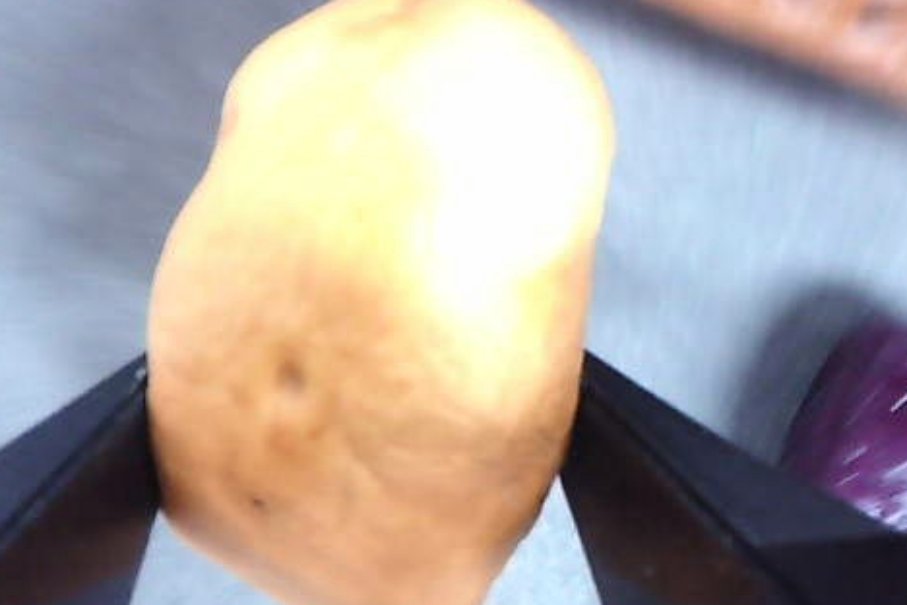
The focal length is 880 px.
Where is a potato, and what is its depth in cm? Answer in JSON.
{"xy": [371, 284], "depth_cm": 10.2}
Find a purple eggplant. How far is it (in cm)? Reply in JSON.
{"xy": [878, 429], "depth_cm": 17.5}
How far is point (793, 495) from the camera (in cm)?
10.0
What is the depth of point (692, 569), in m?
0.109
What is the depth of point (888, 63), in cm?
17.5
